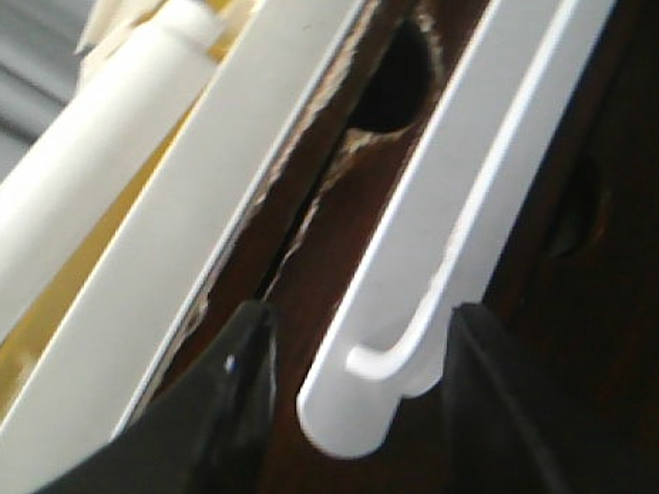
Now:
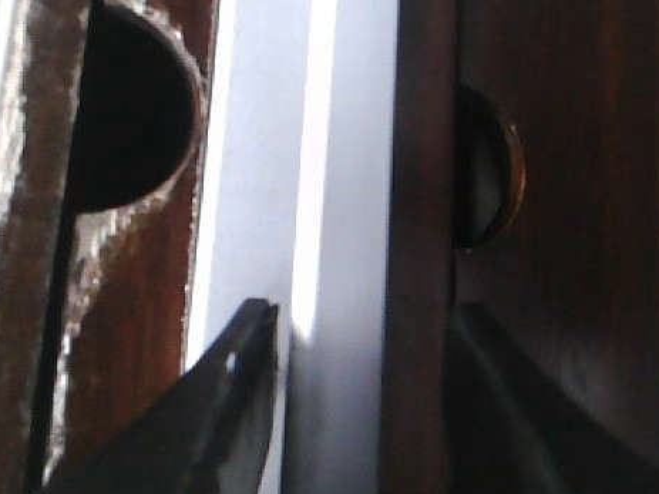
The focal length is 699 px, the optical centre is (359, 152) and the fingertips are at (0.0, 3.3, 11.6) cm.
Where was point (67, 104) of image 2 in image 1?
[370, 66]
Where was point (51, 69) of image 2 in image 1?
[372, 43]
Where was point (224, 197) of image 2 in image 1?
[430, 152]
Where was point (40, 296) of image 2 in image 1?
[320, 159]
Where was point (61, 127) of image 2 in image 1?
[364, 76]
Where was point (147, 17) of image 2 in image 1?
[427, 35]
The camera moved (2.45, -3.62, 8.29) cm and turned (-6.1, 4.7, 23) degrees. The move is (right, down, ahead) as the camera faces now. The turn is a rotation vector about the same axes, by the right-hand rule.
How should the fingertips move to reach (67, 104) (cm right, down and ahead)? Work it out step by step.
In image 1: (370, 66)
Lens distortion: small
Corrected for the turn = (370, 66) rotated by (6.1, -4.7, -23) degrees = (263, 5)
Shift in x = 263 − 67 = 196 px
Pixels from centre = 263 − 359 = -96 px
Depth = (focal length × move right − pixels from centre × move ahead) ÷ shift = (699 × 2.45 − (-96) × 8.29) ÷ 196 = (1712.55 − (-795.84)) ÷ 196 = 2508.39 ÷ 196 = 12.8 cm
Right of the camera = (x − centre x) × depth ÷ focal length = (67 − 359) × 12.8 ÷ 699 = -5.3 cm
Down from the camera = (y − centre y) × depth ÷ focal length = (104 − 152) × 12.8 ÷ 699 = -0.9 cm
From the fingertips = (right, down, depth) − fingertips = (-5.3, -0.9, 12.8) − (0.0, 3.3, 11.6) = (-5.3, -4.2, 1.2) cm
Would closing now pinch that exact spot? no
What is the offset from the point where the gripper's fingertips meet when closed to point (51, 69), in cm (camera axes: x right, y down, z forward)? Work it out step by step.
In image 1: (372, 43)
Lens distortion: small
Corrected for the turn = (372, 43) rotated by (6.1, -4.7, -23) degrees = (256, -18)
Shift in x = 256 − 51 = 205 px
Pixels from centre = 256 − 359 = -103 px
Depth = (focal length × move right − pixels from centre × move ahead) ÷ shift = (699 × 2.45 − (-103) × 8.29) ÷ 205 = (1712.55 − (-853.87)) ÷ 205 = 2566.42 ÷ 205 = 12.5 cm
Right of the camera = (x − centre x) × depth ÷ focal length = (51 − 359) × 12.5 ÷ 699 = -5.5 cm
Down from the camera = (y − centre y) × depth ÷ focal length = (69 − 152) × 12.5 ÷ 699 = -1.5 cm
From the fingertips = (right, down, depth) − fingertips = (-5.5, -1.5, 12.5) − (0.0, 3.3, 11.6) = (-5.5, -4.8, 0.9) cm
Would closing now pinch that exact spot? no
